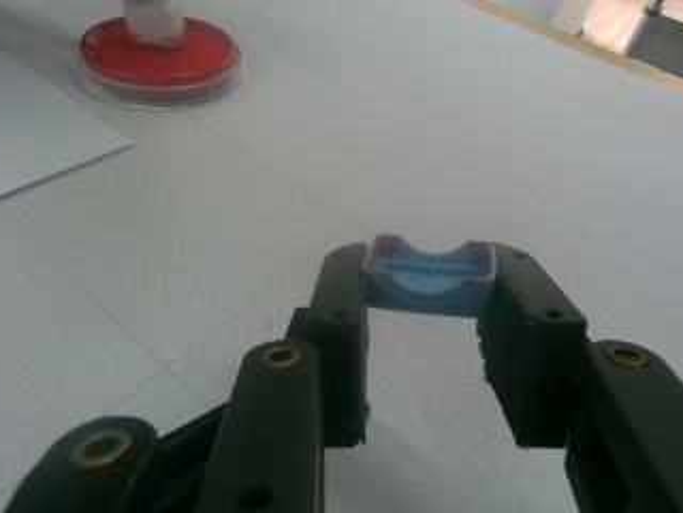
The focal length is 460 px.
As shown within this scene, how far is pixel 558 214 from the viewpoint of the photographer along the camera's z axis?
0.712ft

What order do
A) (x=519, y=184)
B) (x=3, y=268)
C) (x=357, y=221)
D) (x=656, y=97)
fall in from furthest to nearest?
(x=656, y=97) > (x=519, y=184) > (x=357, y=221) > (x=3, y=268)

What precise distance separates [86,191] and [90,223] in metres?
0.019

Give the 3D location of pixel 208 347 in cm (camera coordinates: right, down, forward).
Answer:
(-4.2, 2.9, 15.0)

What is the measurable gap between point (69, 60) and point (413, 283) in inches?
10.04

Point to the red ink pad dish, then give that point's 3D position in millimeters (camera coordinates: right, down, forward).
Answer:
(161, 56), at (-92, -102, 245)

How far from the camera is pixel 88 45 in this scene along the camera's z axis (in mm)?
242

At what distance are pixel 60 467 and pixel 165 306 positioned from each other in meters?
0.108

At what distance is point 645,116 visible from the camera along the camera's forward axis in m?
0.301

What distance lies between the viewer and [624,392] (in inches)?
2.27

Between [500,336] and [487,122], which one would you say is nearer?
[500,336]

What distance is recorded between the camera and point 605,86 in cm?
32.7

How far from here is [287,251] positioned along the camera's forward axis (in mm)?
181

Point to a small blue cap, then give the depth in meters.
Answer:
(427, 276), 0.087 meters

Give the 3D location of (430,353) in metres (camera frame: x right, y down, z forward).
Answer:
(0.030, 0.033, 0.156)

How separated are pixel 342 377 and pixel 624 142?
0.926 feet

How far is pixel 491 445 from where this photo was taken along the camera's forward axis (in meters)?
0.136

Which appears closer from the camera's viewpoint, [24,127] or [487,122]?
[24,127]

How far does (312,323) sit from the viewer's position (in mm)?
74
